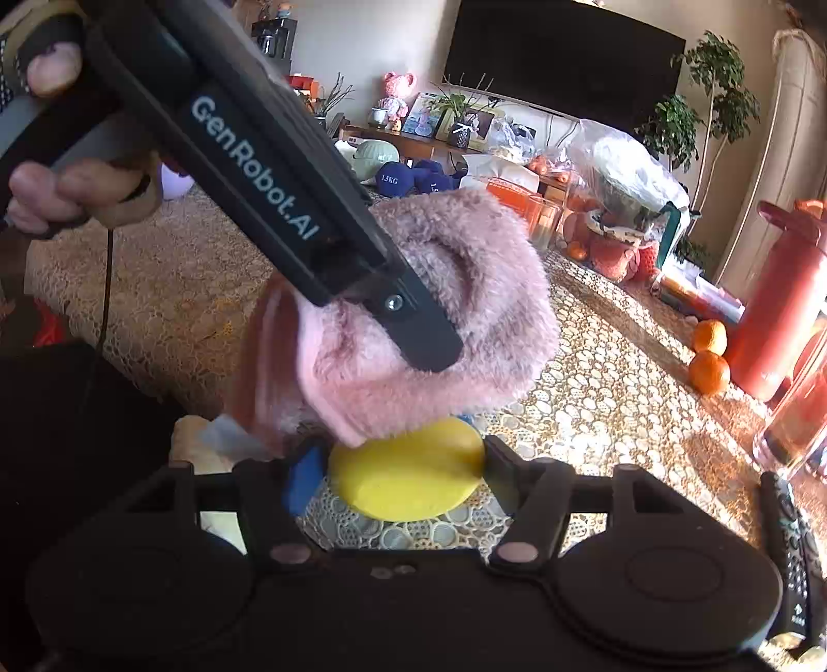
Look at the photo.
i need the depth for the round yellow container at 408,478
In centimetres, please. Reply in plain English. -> The round yellow container at 408,478 sits 11.8 centimetres from the camera.
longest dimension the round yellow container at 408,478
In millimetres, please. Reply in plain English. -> Physically, the round yellow container at 408,478 is about 51 millimetres in length.
